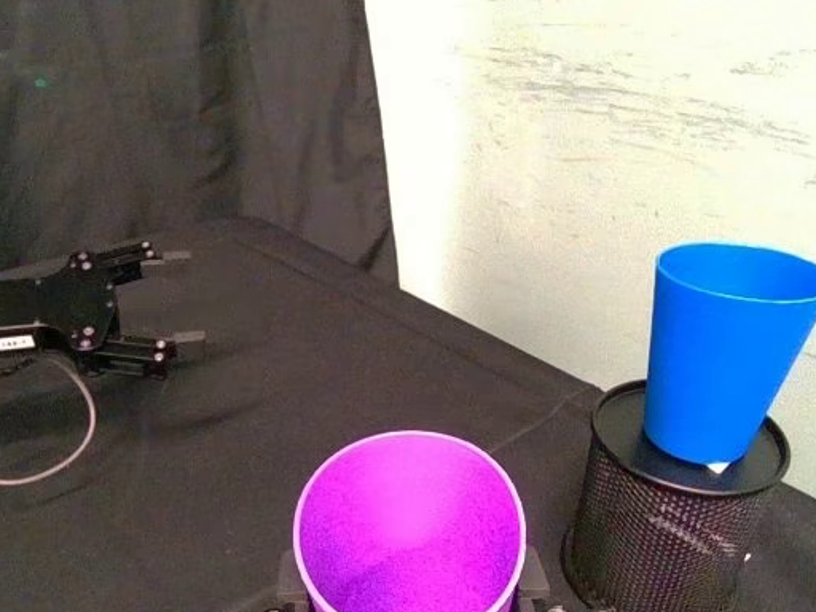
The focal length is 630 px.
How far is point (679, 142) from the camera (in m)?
0.644
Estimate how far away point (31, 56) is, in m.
0.688
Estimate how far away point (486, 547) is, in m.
0.167
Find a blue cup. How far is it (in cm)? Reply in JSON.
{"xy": [738, 308], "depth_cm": 22.7}
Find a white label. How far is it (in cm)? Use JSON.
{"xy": [5, 343], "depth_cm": 37.2}
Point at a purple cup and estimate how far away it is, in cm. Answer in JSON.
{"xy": [408, 520], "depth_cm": 17.5}
